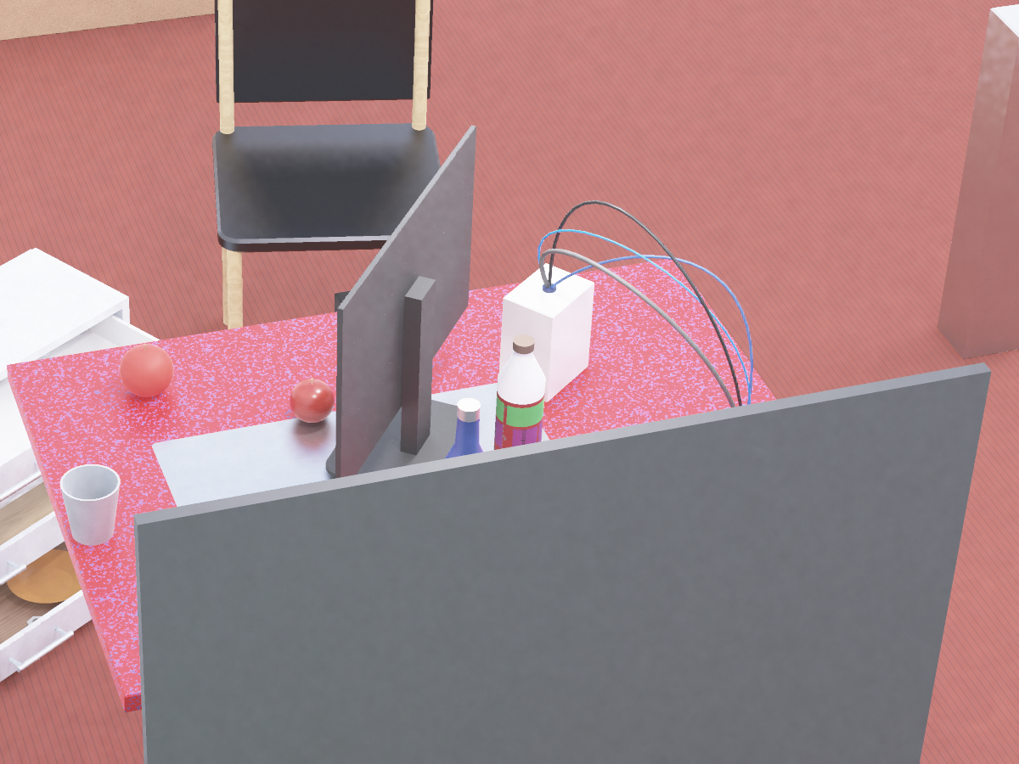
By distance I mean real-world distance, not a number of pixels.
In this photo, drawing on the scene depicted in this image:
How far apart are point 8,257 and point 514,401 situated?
2.284 metres

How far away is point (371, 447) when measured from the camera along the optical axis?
3.845 metres

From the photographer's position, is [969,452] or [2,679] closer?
[969,452]

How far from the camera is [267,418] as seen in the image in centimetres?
404.6

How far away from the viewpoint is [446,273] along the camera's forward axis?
3998 millimetres

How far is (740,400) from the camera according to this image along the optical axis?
3.952 meters

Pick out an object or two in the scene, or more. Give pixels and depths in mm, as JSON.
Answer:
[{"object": "bottle", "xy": [520, 397], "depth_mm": 3880}]

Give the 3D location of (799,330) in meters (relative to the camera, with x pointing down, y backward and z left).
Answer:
(-0.108, -5.799, -0.608)

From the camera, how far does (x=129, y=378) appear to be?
4.036 metres

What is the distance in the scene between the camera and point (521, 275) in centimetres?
591.9

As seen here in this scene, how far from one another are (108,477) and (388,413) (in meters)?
0.400

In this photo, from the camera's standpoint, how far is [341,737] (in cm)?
347.9

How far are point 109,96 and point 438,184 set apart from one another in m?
2.748

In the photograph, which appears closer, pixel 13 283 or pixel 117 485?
pixel 117 485

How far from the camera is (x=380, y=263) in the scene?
3.684m

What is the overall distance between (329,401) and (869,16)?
3.286m

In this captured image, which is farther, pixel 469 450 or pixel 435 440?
pixel 435 440

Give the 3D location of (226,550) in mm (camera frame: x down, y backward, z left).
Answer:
(197, -3238, 332)
